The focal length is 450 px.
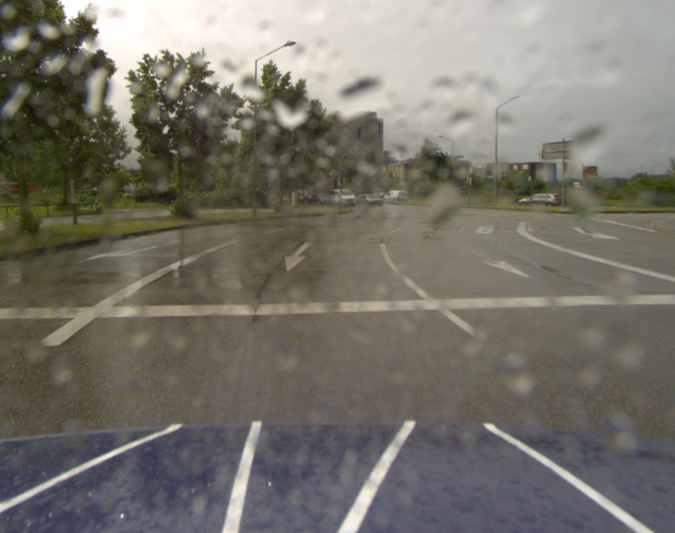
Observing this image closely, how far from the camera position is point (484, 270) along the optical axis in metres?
10.1

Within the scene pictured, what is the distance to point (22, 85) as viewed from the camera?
12.9 metres

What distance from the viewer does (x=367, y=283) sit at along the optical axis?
8595 mm

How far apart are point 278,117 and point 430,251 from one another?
18.7 metres

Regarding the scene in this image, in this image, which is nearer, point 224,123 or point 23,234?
point 23,234

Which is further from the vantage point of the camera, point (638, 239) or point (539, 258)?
point (638, 239)

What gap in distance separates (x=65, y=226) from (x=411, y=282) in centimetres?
1577

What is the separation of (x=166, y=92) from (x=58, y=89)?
12.1 metres

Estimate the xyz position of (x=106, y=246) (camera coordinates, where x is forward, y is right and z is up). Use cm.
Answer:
(1335, -729, 56)

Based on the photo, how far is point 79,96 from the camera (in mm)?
13271

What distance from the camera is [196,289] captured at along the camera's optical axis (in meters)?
7.55

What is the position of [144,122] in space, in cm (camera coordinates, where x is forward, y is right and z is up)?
(2015, -943, 689)

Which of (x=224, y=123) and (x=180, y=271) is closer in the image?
(x=180, y=271)

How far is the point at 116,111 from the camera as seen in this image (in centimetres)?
2664

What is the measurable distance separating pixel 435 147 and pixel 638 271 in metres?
68.9

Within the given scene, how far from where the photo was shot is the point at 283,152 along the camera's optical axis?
109 feet

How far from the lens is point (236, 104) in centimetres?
2075

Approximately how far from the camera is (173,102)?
68.5 feet

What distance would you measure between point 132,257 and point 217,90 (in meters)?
14.2

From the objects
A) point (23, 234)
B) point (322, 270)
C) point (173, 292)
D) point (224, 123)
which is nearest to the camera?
point (173, 292)

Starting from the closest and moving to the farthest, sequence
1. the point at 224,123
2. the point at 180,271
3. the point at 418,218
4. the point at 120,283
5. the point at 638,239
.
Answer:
the point at 120,283, the point at 180,271, the point at 638,239, the point at 224,123, the point at 418,218

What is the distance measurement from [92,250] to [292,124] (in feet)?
62.4

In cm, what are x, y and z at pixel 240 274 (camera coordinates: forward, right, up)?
(890, -197, -17)
